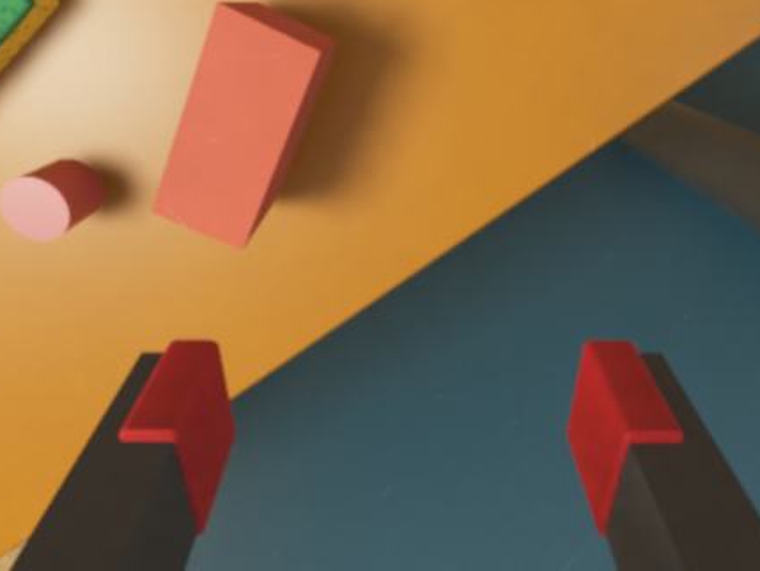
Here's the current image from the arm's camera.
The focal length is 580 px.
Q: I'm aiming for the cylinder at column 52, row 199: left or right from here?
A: Left
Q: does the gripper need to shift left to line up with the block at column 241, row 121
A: Yes
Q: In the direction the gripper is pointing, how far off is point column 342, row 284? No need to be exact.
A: 20 cm
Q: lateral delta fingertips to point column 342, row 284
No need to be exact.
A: 3 cm left
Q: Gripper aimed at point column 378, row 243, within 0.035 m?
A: No
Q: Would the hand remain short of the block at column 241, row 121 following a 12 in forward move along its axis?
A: No
